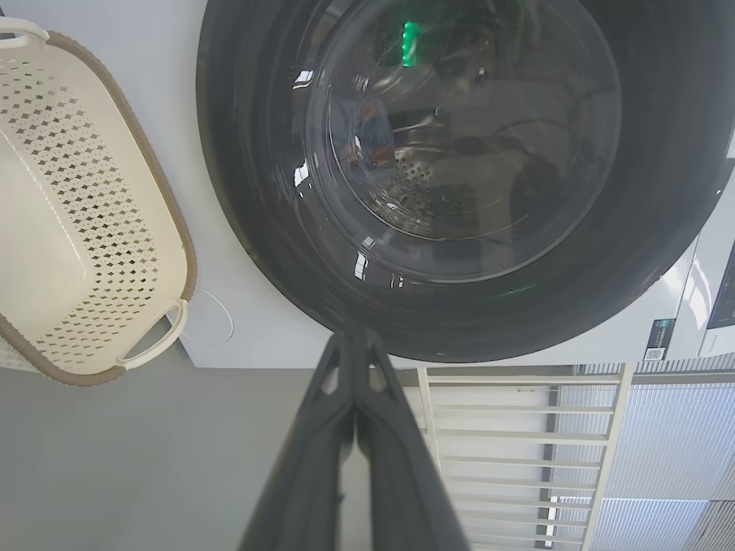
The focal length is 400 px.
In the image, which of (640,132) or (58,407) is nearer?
(640,132)

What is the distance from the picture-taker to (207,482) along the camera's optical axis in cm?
66.8

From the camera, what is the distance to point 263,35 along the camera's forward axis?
32.6 cm

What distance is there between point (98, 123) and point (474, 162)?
392 millimetres

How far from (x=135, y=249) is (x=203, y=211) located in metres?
0.099

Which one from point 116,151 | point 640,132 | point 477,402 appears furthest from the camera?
point 477,402

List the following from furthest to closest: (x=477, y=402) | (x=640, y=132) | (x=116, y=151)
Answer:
(x=477, y=402)
(x=116, y=151)
(x=640, y=132)

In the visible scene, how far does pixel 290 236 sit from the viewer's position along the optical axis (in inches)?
16.41

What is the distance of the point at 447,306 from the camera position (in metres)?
0.437

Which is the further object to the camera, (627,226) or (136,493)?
(136,493)

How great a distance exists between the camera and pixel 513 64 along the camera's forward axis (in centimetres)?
35.7

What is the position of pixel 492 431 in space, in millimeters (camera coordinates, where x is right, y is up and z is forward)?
(527, -659, 1672)

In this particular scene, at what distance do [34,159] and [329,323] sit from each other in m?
0.371

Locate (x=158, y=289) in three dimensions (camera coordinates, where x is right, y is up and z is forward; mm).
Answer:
(-246, -17, 462)

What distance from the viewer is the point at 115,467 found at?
1.623 feet

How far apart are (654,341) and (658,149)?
24.3cm

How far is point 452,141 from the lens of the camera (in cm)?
40.8

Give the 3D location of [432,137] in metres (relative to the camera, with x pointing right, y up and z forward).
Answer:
(0.068, 0.144, 0.411)

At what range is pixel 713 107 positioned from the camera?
0.291m

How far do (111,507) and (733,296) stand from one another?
2.522 ft

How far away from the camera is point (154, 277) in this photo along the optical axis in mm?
471

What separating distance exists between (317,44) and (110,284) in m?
0.368

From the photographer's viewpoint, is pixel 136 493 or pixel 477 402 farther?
pixel 477 402
